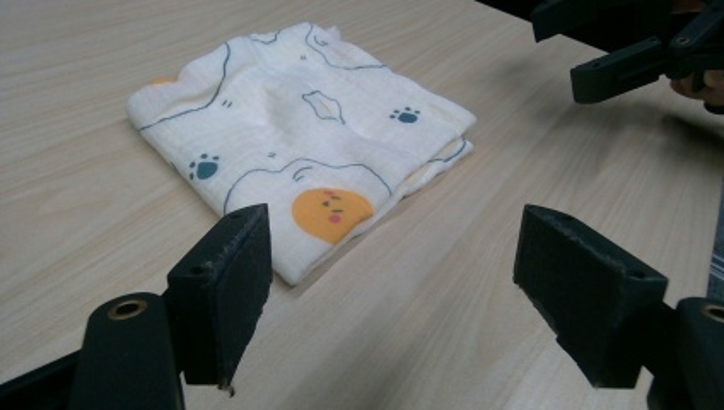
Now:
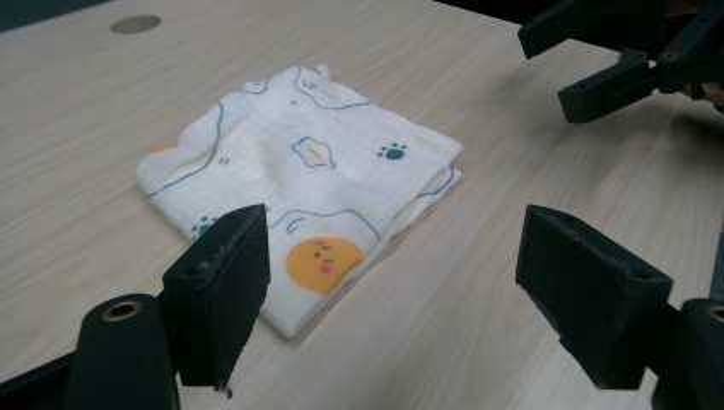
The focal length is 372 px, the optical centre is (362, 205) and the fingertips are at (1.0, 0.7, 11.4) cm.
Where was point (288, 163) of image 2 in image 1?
[298, 112]
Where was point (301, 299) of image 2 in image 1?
[307, 245]
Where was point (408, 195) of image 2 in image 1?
[422, 157]
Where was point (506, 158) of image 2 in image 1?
[515, 136]
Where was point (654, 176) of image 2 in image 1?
[653, 168]
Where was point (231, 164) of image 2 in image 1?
[234, 108]
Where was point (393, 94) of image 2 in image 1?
[406, 65]
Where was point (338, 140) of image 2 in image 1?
[349, 99]
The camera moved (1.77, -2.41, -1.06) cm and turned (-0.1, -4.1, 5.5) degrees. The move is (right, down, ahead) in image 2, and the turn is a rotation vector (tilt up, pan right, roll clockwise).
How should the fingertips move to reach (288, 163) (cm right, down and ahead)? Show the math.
Match in image 1: (298, 112)
Lens distortion: small
With the camera's turn undone = (298, 112) rotated by (0.1, 4.1, -5.5) degrees = (317, 118)
Parallax in y = 118 − 163 = -45 px
Pixels from centre = 118 − 205 = -87 px
Depth = (focal length × move down − pixels from centre × move ahead) / parallax = (372 × (-2.41) − (-87) × (-1.06)) / (-45) = (-896.52 − 92.22) / (-45) = -988.74 / (-45) = 22.0 cm
Right of the camera = (x − centre x) × depth / focal length = (288 − 362) × 22.0 / 372 = -4.4 cm
Down from the camera = (y − centre y) × depth / focal length = (163 − 205) × 22.0 / 372 = -2.5 cm
From the fingertips = (right, down, depth) − fingertips = (-4.4, -2.5, 22.0) − (1.0, 0.7, 11.4) = (-5.4, -3.2, 10.6) cm
Would the fingertips close on that exact spot? no
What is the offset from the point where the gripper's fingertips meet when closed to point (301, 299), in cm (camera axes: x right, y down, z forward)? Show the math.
Match in image 1: (307, 245)
Lens distortion: small
With the camera's turn undone = (307, 245) rotated by (0.1, 4.1, -5.5) degrees = (338, 248)
Parallax in y = 248 − 299 = -51 px
Pixels from centre = 248 − 205 = 43 px
Depth = (focal length × move down − pixels from centre × move ahead) / parallax = (372 × (-2.41) − 43 × (-1.06)) / (-51) = (-896.52 − (-45.58)) / (-51) = -850.94 / (-51) = 16.7 cm
Right of the camera = (x − centre x) × depth / focal length = (301 − 362) × 16.7 / 372 = -2.7 cm
Down from the camera = (y − centre y) × depth / focal length = (299 − 205) × 16.7 / 372 = 4.2 cm
From the fingertips = (right, down, depth) − fingertips = (-2.7, 4.2, 16.7) − (1.0, 0.7, 11.4) = (-3.7, 3.5, 5.3) cm
Would the fingertips close on that exact spot? no
